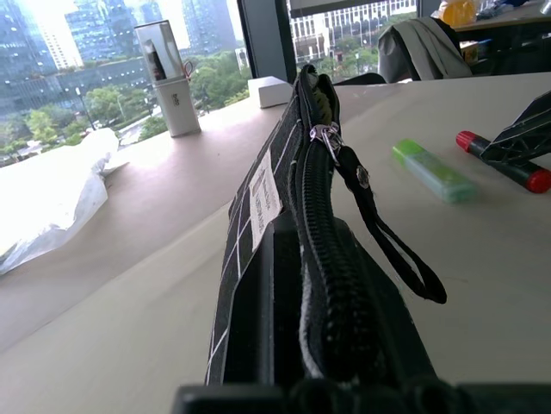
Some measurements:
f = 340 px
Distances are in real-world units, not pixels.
Point (503,316) and point (62,357) sit about 24.4 cm from each other.
Going straight from point (262,97) to point (183,316) covers 57.7 cm.
Between point (183,316) and point (503,316), the one more in the foreground is point (503,316).
Of point (62,357) and point (262,97), the camera is farther from point (262,97).
